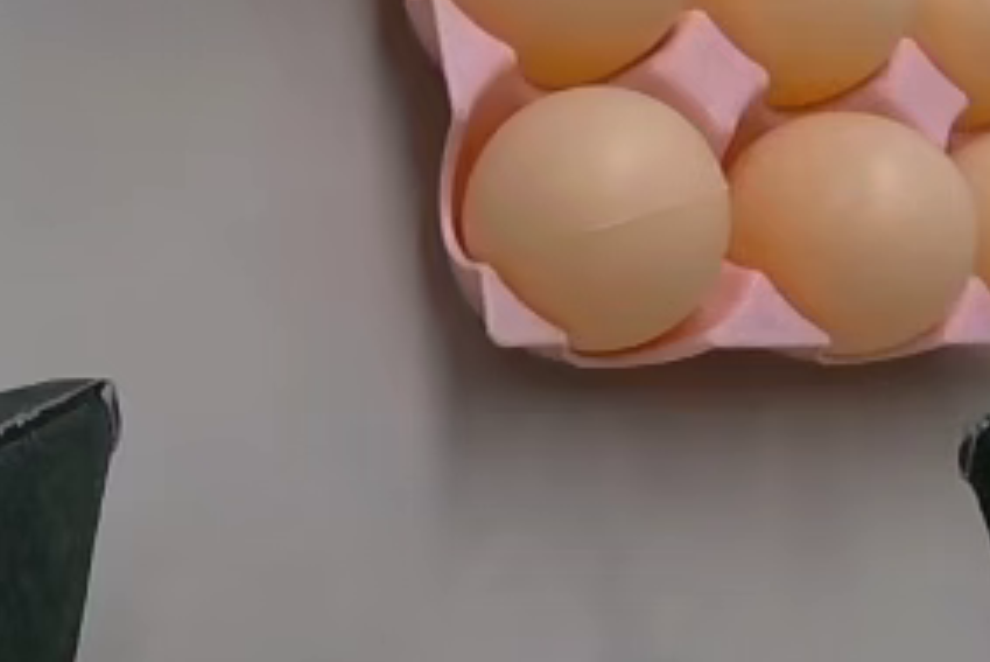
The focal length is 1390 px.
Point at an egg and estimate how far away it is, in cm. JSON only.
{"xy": [596, 208], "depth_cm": 18.9}
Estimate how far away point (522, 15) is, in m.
0.209
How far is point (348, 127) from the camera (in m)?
0.230
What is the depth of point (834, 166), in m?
0.213
